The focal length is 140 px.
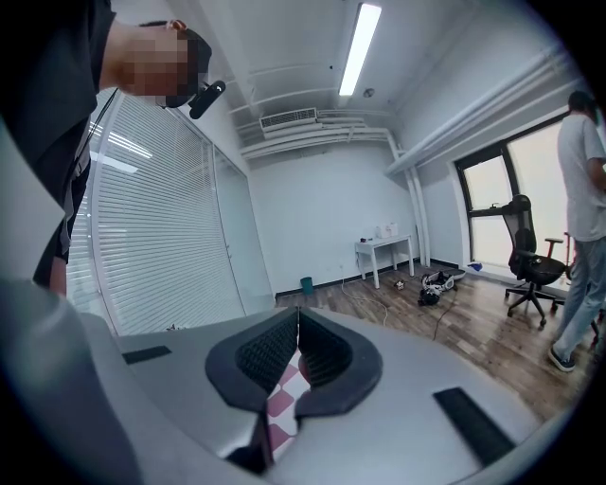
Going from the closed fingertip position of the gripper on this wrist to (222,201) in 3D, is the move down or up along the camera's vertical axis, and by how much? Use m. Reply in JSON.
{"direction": "up", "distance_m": 0.470}

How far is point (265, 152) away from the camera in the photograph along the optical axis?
2314 millimetres

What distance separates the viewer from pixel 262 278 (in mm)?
2217

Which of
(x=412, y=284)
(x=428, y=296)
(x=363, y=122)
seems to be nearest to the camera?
(x=428, y=296)

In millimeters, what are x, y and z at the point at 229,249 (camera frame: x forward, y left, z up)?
(1404, 754, -117)

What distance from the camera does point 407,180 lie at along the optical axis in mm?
2419

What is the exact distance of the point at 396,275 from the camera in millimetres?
2415

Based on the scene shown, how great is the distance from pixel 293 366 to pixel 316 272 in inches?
92.80

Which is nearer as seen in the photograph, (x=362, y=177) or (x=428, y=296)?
(x=428, y=296)

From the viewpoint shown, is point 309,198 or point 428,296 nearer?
point 428,296

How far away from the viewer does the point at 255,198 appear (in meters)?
2.64

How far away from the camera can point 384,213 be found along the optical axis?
8.850 ft

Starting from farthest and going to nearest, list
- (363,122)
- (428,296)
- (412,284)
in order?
1. (363,122)
2. (412,284)
3. (428,296)

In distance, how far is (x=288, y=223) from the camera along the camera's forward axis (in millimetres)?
2683

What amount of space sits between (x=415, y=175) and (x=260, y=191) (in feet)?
10.01

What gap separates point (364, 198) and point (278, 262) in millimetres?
2122

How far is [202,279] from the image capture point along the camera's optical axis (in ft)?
2.97

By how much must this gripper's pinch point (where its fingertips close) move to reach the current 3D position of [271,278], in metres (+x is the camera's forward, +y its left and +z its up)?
(2.546, 0.573, -0.706)

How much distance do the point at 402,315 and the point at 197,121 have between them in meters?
3.04

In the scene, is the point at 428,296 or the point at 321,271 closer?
the point at 428,296

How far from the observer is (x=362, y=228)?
8.865ft

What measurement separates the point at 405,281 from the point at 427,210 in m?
1.51

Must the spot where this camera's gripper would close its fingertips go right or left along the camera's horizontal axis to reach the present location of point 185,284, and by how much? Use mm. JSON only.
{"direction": "left", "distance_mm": 729}

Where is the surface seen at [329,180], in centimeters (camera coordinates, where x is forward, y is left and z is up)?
(269.2, -54.5, 115.2)

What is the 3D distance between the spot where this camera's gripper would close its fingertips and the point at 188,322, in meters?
0.98

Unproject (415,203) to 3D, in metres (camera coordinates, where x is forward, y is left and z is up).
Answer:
(2.388, -2.284, 0.710)

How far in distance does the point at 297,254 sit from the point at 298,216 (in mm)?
721
